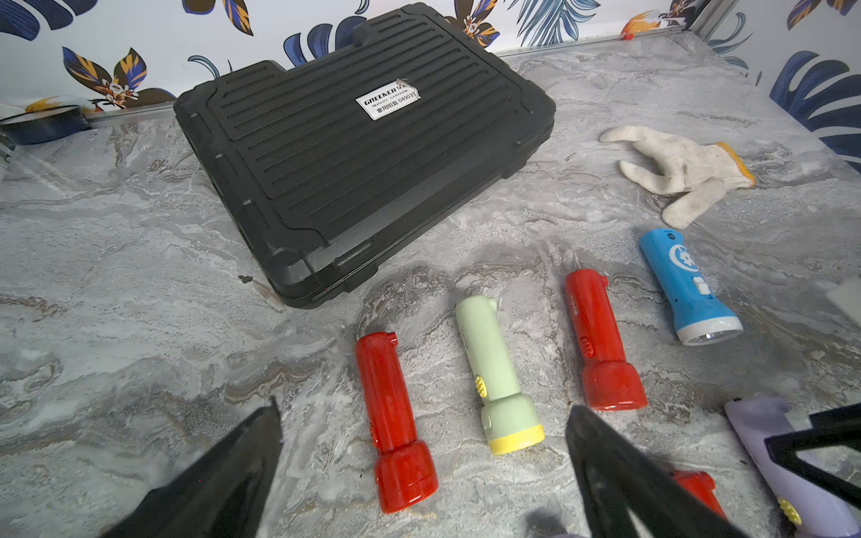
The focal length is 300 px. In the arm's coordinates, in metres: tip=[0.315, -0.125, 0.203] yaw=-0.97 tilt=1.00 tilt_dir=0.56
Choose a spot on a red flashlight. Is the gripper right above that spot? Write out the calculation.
Red flashlight: pixel (405, 473)
Going straight down, the gripper lands at: (412, 434)
Gap right in the image ≈ -0.004 m
Gap up in the image ≈ -0.024 m
Image right, in the arm's axes = (cos(yaw), sin(yaw)) = (cos(-0.97), sin(-0.97)) = (0.565, -0.825)
Image up, in the arm's axes = (-sin(yaw), cos(yaw)) = (0.825, 0.565)
Move = gap right × image right + gap up × image up = -0.004 × (0.565, -0.825) + (-0.024) × (0.825, 0.565) = (-0.022, -0.010) m
Goal = tip + move = (0.315, -0.125) + (-0.022, -0.010) = (0.293, -0.135) m
Distance to move = √((-0.022)² + (-0.010)²) = 0.024 m
Lined up (within 0.02 m)? 0.024 ≥ 0.02, so no
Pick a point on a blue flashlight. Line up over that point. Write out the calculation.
Blue flashlight: pixel (706, 322)
Going straight down, the gripper lands at: (412, 434)
Gap right in the image ≈ 0.273 m
Gap up in the image ≈ 0.085 m
Image right, in the arm's axes = (cos(yaw), sin(yaw)) = (cos(-0.97), sin(-0.97)) = (0.565, -0.825)
Image up, in the arm's axes = (-sin(yaw), cos(yaw)) = (0.825, 0.565)
Move = gap right × image right + gap up × image up = 0.273 × (0.565, -0.825) + 0.085 × (0.825, 0.565) = (0.224, -0.177) m
Goal = tip + move = (0.315, -0.125) + (0.224, -0.177) = (0.539, -0.302) m
Distance to move = √(0.224² + (-0.177)²) = 0.285 m
Lined up to begin with (within 0.02 m)? 0.285 ≥ 0.02, so no
